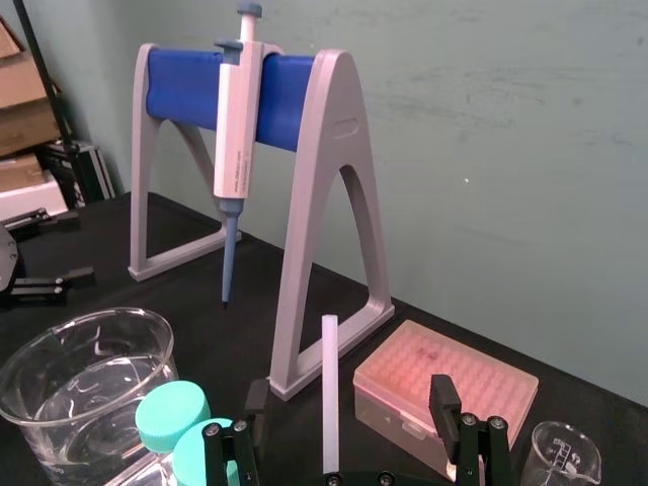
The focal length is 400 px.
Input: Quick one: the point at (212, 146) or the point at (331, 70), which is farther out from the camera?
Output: point at (212, 146)
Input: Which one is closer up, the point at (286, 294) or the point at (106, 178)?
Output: point at (286, 294)
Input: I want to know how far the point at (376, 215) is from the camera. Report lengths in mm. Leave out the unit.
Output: 363
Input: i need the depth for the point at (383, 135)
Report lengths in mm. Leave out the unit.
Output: 708
